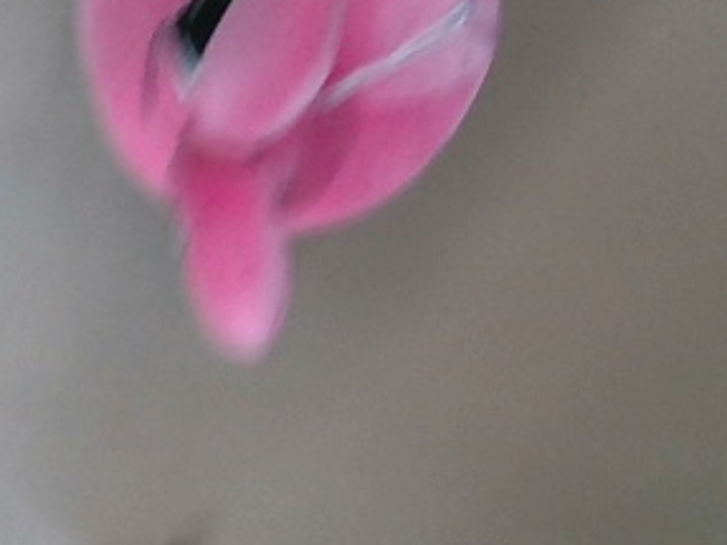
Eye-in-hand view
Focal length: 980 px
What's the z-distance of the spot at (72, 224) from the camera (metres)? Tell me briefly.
Roughly 0.499 m from the viewpoint.
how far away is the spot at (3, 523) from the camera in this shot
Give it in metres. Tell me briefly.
Approximately 0.655 m.
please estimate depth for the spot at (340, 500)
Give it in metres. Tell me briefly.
Somewhere near 0.669 m.
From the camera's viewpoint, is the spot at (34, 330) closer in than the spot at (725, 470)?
Yes
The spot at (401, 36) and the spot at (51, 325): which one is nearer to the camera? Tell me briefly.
The closer one is the spot at (401, 36).
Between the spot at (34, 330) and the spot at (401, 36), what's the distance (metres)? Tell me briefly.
Roughly 0.334 m.
